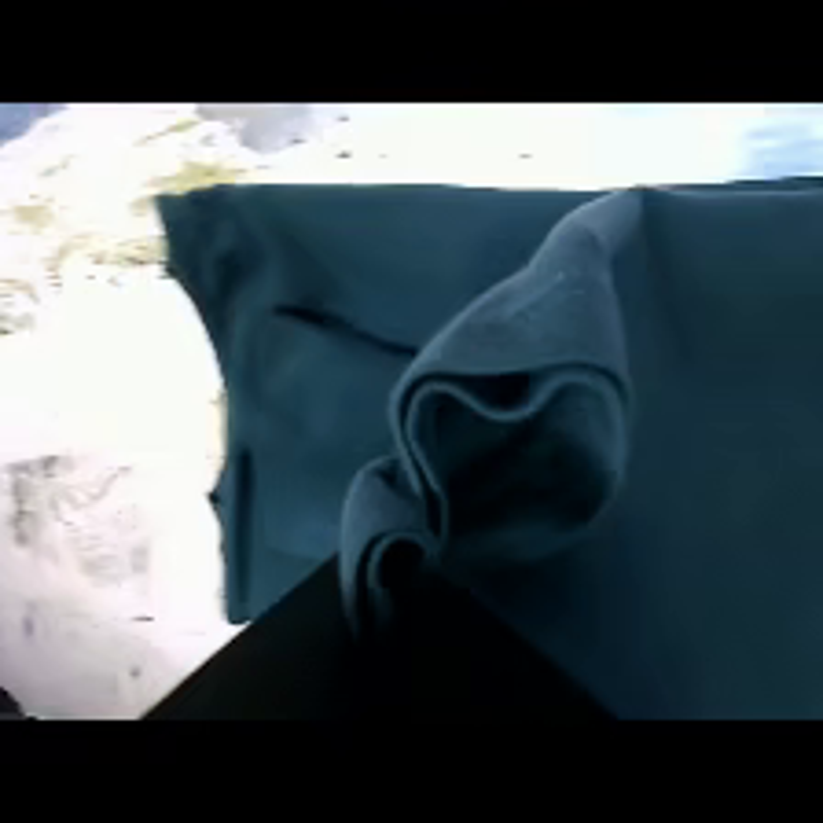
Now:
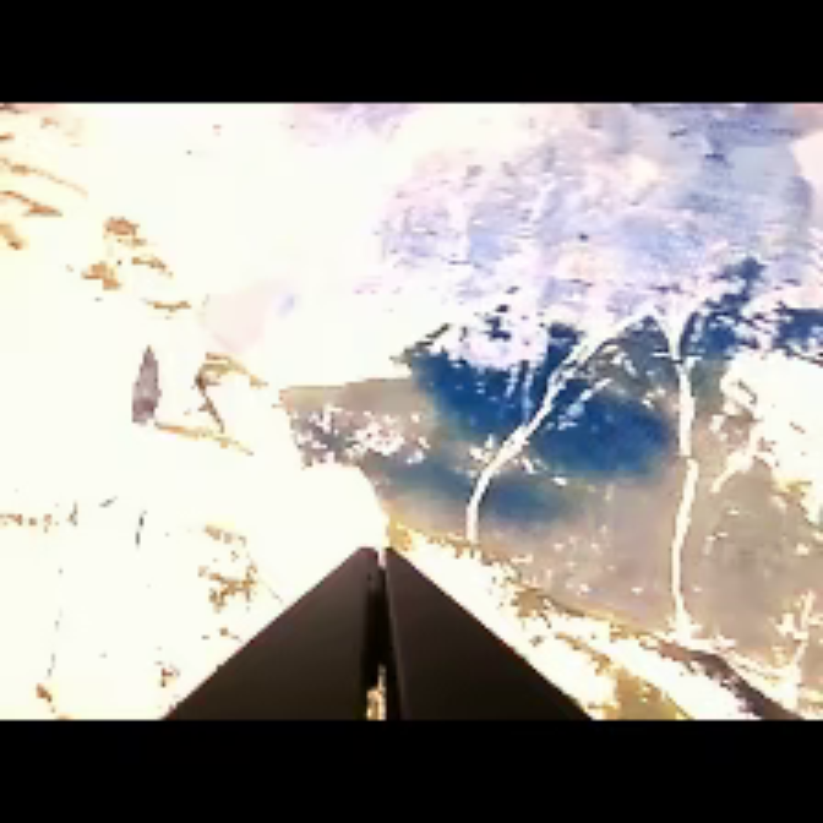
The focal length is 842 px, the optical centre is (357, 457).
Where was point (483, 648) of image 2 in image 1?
on the gripper
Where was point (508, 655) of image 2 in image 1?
on the gripper
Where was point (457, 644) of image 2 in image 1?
on the gripper
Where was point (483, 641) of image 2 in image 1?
on the gripper
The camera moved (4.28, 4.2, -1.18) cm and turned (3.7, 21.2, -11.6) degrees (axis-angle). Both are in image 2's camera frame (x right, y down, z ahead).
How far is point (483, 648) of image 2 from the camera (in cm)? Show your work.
In image 1: it moves with the camera, so can't triangulate
Depth by eye ≈ 14.0 cm
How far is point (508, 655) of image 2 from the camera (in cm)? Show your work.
In image 1: it moves with the camera, so can't triangulate
Depth by eye ≈ 13.5 cm
